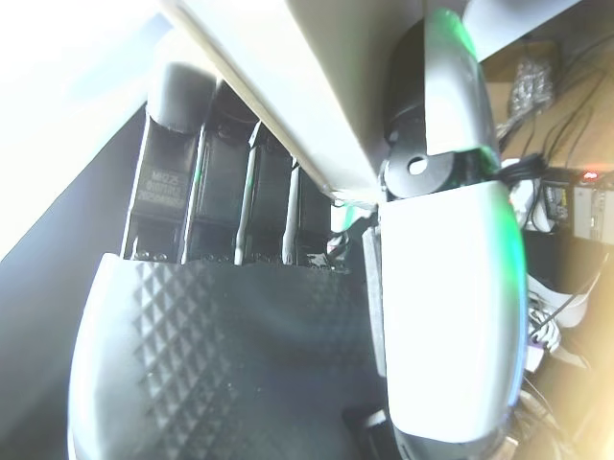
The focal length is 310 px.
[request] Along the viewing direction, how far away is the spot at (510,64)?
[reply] Depth: 32.0 inches.
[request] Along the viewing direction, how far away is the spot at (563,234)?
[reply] Depth: 28.2 inches.
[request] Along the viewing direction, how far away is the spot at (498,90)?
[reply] Depth: 32.5 inches.
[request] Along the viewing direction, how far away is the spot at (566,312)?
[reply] Depth: 33.5 inches.
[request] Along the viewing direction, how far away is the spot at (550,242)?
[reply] Depth: 30.1 inches.
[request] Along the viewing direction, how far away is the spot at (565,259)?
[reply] Depth: 29.2 inches.
